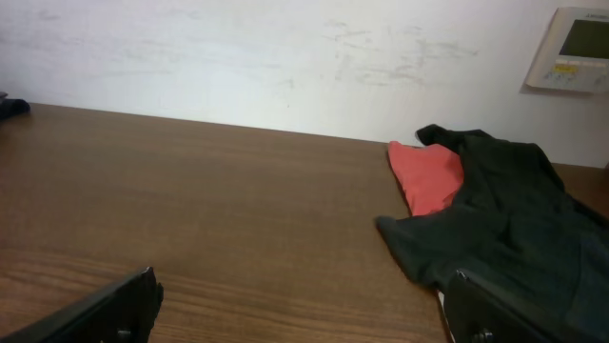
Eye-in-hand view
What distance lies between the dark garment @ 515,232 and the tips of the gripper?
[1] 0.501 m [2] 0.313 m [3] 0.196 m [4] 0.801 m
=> 2
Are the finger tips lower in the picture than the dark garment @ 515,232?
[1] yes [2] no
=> 1
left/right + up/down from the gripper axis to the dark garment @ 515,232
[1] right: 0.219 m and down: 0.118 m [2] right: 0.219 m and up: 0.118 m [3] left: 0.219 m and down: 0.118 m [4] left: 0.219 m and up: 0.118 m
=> 1
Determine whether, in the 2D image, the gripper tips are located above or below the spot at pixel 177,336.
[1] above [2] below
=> 1
